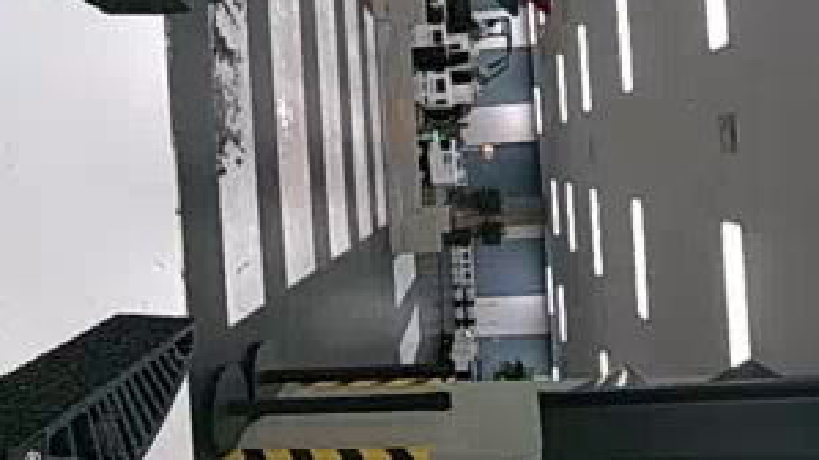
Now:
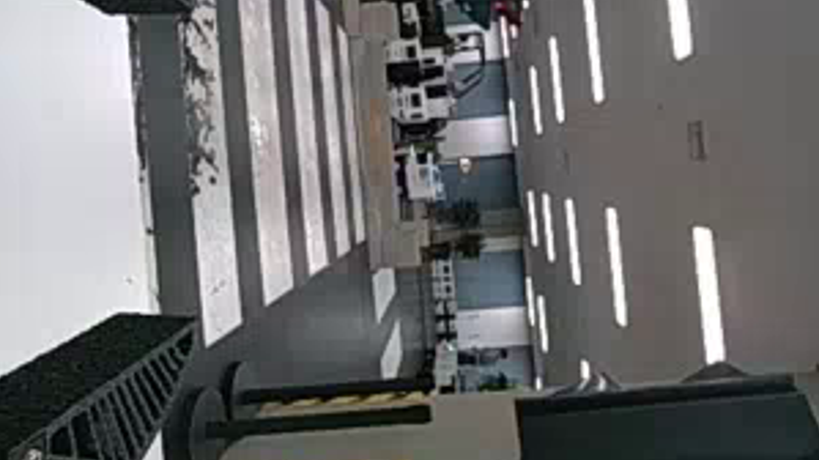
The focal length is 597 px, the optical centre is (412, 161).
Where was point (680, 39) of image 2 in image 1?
[715, 29]
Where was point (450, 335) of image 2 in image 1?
[468, 321]
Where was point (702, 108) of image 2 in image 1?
[736, 100]
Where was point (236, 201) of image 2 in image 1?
[262, 182]
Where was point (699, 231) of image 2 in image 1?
[728, 226]
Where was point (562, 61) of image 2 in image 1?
[591, 49]
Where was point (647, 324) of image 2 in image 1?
[670, 318]
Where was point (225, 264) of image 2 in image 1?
[250, 244]
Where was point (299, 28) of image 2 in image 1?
[327, 10]
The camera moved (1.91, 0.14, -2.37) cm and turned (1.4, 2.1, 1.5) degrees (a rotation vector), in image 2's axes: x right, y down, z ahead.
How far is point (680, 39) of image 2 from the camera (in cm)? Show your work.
In image 1: (715, 29)
Lens distortion: small
Corrected for the turn = (715, 29) rotated by (-1.4, -2.1, -1.5) degrees = (683, 39)
Shift in x = 683 − 680 = 3 px, too small to triangulate
Depth by eye ≈ 403.8 cm
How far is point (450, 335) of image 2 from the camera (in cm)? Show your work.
In image 1: (468, 321)
Lens distortion: small
Corrected for the turn = (468, 321) rotated by (-1.4, -2.1, -1.5) degrees = (451, 335)
Shift in x = 451 − 450 = 1 px, too small to triangulate
Depth by eye ≈ 1369.0 cm
